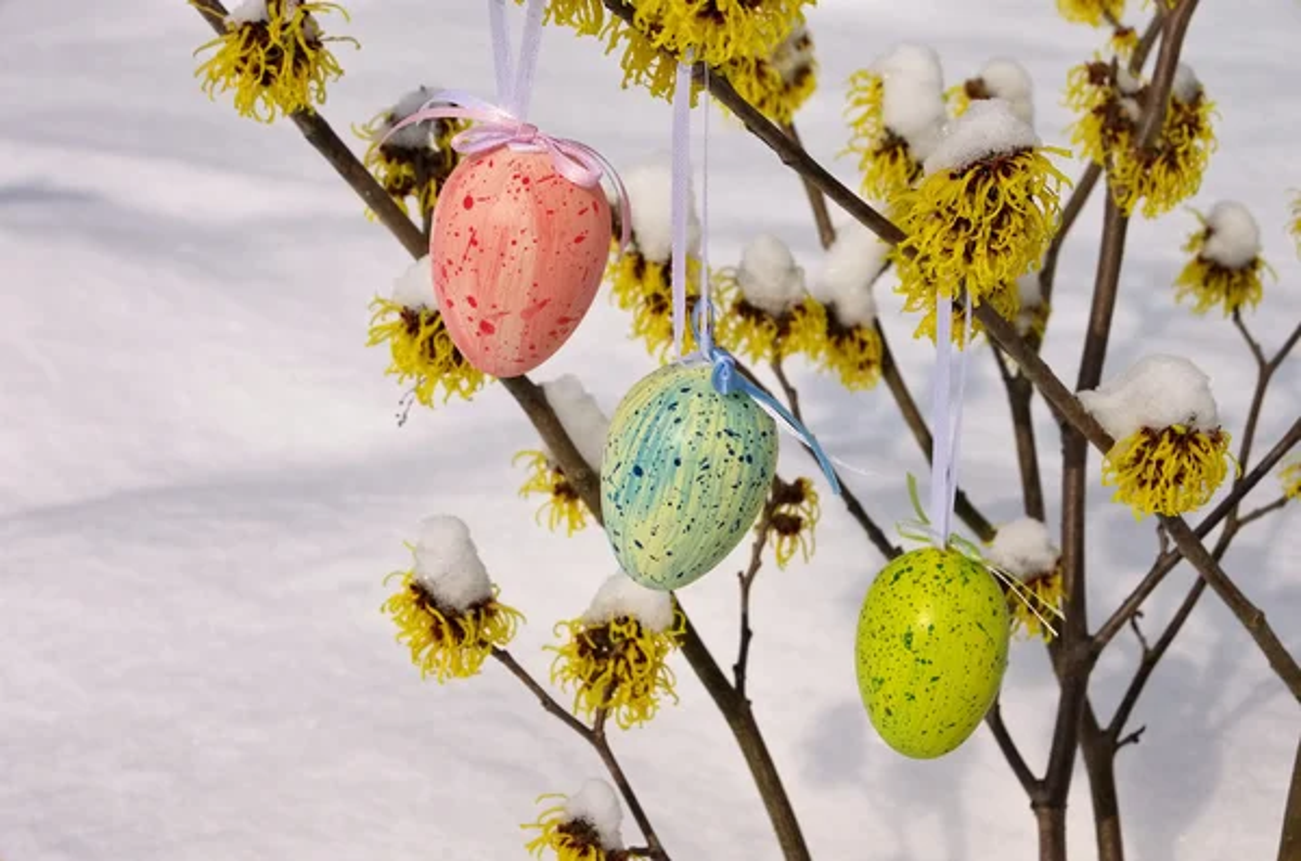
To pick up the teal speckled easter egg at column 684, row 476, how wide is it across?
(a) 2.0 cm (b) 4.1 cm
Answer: b
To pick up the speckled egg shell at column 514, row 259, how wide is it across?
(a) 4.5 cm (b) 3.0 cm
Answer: a
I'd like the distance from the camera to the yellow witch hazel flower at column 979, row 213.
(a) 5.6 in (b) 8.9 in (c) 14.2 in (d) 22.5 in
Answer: d
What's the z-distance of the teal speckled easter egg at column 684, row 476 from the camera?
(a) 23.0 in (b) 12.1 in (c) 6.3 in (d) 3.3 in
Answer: a
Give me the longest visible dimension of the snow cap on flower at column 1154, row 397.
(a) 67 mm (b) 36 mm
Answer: b
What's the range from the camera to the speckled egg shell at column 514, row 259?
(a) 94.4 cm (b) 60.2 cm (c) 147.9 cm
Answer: b
